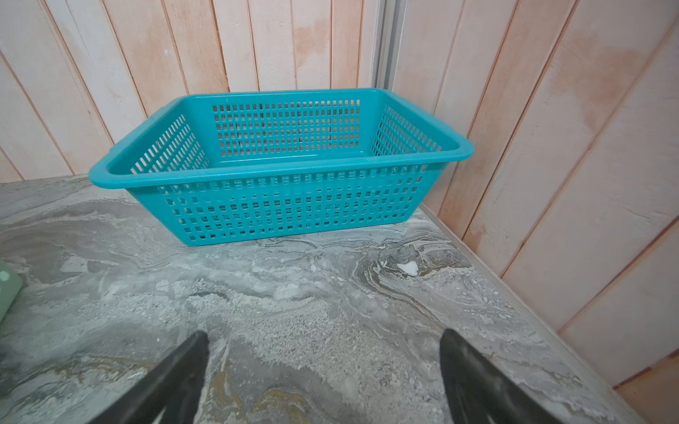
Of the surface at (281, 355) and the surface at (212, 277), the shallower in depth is the surface at (281, 355).
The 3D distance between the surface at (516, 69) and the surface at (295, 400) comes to 14.1in.
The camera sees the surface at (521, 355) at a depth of 7.4in.
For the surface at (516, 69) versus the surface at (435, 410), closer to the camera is the surface at (435, 410).
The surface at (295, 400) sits 6.5in from the camera.
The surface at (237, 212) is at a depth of 9.6in.
